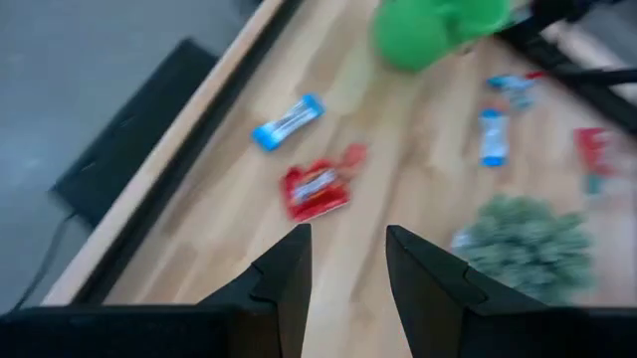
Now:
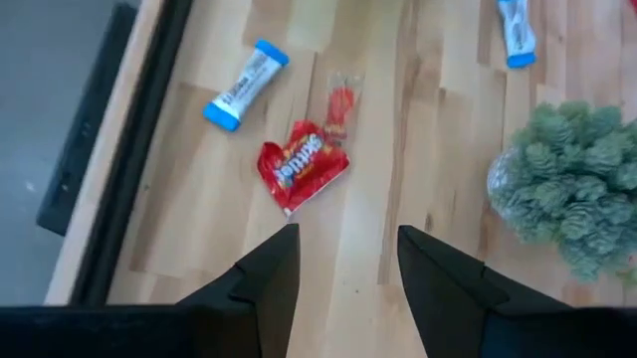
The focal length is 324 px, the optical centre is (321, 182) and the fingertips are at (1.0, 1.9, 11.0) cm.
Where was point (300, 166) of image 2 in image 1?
[312, 191]
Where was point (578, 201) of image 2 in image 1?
[512, 263]
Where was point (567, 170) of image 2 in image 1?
[509, 240]
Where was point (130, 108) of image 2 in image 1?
[202, 115]
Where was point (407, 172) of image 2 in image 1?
[391, 219]
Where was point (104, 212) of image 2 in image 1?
[159, 184]
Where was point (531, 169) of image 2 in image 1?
[484, 234]
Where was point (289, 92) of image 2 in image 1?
[316, 136]
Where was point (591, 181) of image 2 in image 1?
[523, 249]
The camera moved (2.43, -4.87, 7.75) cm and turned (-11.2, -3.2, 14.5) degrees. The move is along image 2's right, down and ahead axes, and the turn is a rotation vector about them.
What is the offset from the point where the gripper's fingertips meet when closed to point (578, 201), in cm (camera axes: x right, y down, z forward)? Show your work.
In image 1: (512, 263)
Lens distortion: small
Corrected for the turn = (512, 263) rotated by (11.2, 3.2, -14.5) degrees = (541, 147)
Parallax in y = 147 - 201 = -54 px
Pixels from centre = 147 - 182 = -35 px
Depth = (focal length × move down - pixels from centre × move ahead) / parallax = (324 × (-4.87) - (-35) × 7.75) / (-54) = (-1577.88 - (-271.25)) / (-54) = -1306.63 / (-54) = 24.2 cm
Right of the camera ≈ 19.5 cm
Down from the camera ≈ 1.5 cm
Offset = (right, down, depth) - fingertips = (19.5, 1.5, 24.2) - (1.0, 1.9, 11.0) = (18.5, -0.4, 13.2) cm
Between the fingers? no
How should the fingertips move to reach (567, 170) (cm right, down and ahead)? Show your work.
In image 1: (509, 240)
Lens distortion: small
Corrected for the turn = (509, 240) rotated by (11.2, 3.2, -14.5) degrees = (534, 125)
Parallax in y = 125 - 170 = -45 px
Pixels from centre = 125 - 182 = -57 px
Depth = (focal length × move down - pixels from centre × move ahead) / parallax = (324 × (-4.87) - (-57) × 7.75) / (-45) = (-1577.88 - (-441.75)) / (-45) = -1136.13 / (-45) = 25.2 cm
Right of the camera ≈ 19.4 cm
Down from the camera ≈ -0.9 cm
Offset = (right, down, depth) - fingertips = (19.4, -0.9, 25.2) - (1.0, 1.9, 11.0) = (18.4, -2.8, 14.2) cm
Between the fingers? no
